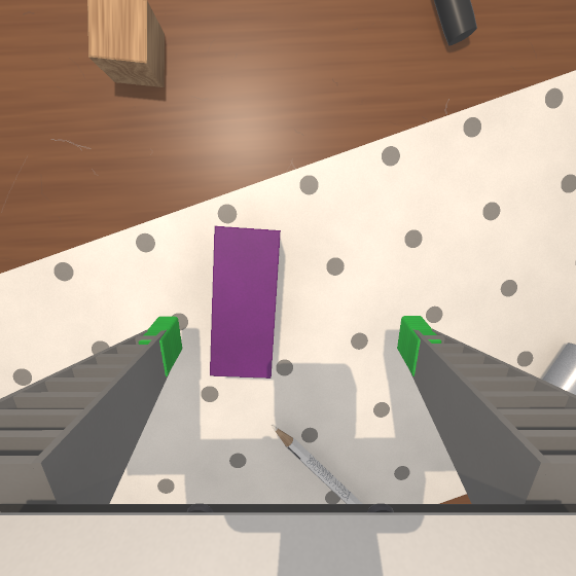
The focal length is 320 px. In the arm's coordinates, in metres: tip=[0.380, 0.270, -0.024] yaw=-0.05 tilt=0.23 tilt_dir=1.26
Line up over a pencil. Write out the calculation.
Pencil: pixel (317, 467)
Spot straight below the gripper: (285, 314)
Gap right in the picture ≈ 0.018 m
Gap up in the picture ≈ -0.088 m
Picture right, in the arm's axes = (cos(yaw), sin(yaw)) = (cos(-0.05), sin(-0.05)) = (0.999, -0.050)
Picture up, in the arm's axes = (-sin(yaw), cos(yaw)) = (0.050, 0.999)
Move = gap right × picture right + gap up × picture up = 0.018 × (0.999, -0.050) + (-0.088) × (0.050, 0.999) = (0.014, -0.089) m
Target = tip + move = (0.380, 0.270) + (0.014, -0.089) = (0.394, 0.181) m
Length of the move = √(0.014² + (-0.089)²) = 0.090 m
Lined up to begin with (within 0.02 m)? 0.090 ≥ 0.02, so no
